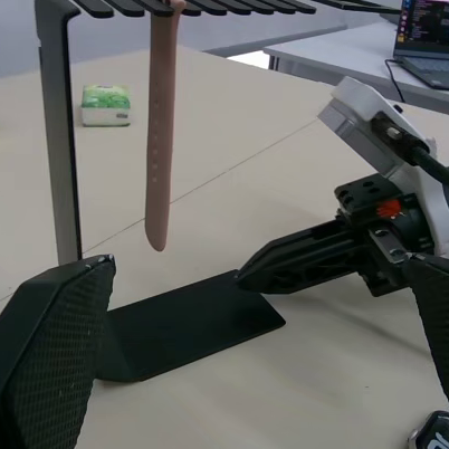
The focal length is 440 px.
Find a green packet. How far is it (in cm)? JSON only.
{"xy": [106, 103], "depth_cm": 48.6}
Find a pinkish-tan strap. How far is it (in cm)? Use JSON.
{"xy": [163, 51], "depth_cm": 16.0}
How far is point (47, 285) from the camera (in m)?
0.075
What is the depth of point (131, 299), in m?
0.267
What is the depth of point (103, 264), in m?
0.096
